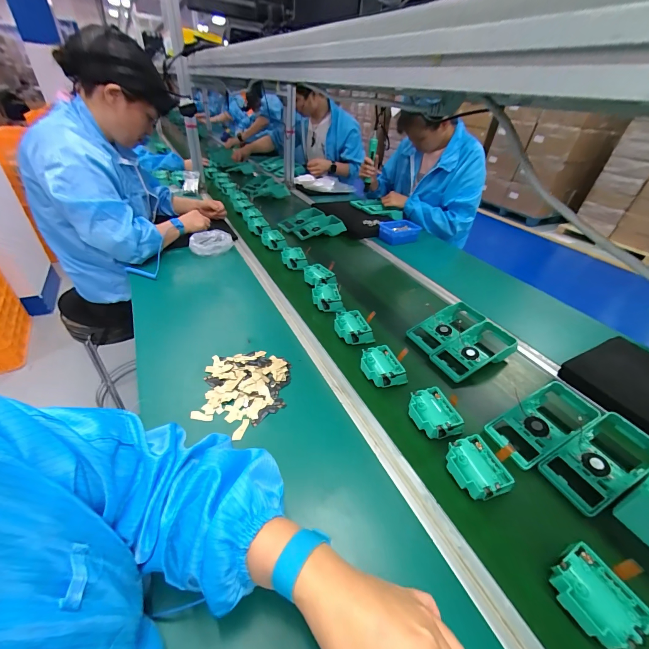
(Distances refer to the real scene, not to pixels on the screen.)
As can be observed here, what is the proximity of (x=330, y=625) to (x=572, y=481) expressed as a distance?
1.362ft

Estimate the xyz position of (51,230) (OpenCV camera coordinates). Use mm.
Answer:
(-718, -247, 788)

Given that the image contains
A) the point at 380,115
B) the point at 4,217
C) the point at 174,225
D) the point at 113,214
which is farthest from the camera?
the point at 4,217

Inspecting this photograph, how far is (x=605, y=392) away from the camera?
551 mm

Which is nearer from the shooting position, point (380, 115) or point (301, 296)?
point (301, 296)

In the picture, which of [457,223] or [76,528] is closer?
[76,528]

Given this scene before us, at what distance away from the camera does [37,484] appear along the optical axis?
21.2 centimetres

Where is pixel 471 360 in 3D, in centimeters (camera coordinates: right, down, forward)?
(30.0, 7.4, 60.8)

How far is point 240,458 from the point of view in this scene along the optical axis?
1.022ft

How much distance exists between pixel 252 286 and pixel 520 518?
67.9 centimetres

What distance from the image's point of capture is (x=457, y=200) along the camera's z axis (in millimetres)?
1226

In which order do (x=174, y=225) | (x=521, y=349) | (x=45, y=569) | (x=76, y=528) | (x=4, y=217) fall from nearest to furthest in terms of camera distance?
(x=45, y=569) < (x=76, y=528) < (x=521, y=349) < (x=174, y=225) < (x=4, y=217)

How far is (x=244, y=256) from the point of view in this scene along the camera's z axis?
89.9 centimetres

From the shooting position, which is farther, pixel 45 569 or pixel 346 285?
pixel 346 285

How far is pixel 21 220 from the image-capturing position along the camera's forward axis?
143.2cm

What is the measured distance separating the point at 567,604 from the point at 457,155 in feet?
4.36

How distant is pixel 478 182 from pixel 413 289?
0.70m

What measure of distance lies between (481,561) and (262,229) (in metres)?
0.99

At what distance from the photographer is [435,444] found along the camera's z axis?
18.36 inches

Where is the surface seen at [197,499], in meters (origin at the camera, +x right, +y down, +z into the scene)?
(-0.119, 0.164, 0.281)

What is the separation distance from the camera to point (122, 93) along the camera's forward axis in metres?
0.74

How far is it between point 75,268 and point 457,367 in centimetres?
103.1

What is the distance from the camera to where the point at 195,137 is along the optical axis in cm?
129.9
